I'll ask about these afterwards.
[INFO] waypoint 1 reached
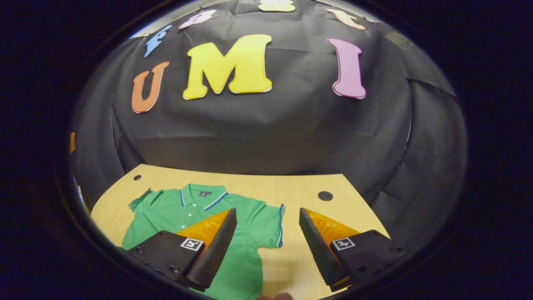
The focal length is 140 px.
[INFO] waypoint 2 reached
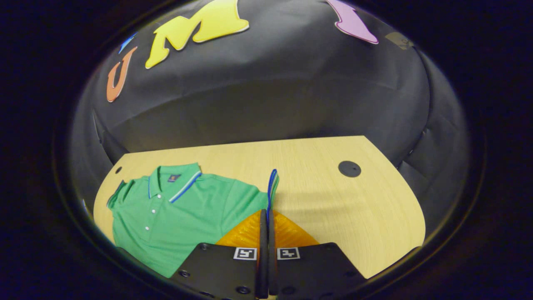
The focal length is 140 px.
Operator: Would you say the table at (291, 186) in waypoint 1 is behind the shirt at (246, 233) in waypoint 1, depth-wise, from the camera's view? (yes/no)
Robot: yes
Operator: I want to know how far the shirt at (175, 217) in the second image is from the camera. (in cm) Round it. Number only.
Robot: 18
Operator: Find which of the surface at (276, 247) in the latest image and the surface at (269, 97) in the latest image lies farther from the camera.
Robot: surface at (269, 97) in the latest image
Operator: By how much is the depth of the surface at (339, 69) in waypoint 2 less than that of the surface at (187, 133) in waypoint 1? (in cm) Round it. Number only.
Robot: 24
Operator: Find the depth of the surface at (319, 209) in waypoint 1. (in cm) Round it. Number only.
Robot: 35
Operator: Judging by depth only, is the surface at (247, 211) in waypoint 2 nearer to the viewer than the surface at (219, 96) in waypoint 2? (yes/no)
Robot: yes
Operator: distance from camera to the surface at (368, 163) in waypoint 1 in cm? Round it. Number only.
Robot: 50
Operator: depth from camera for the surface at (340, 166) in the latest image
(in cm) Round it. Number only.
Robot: 27
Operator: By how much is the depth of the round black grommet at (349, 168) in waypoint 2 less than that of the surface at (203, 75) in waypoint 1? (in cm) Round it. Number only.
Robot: 13
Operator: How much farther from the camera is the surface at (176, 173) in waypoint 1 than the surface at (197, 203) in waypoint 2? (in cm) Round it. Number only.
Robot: 31
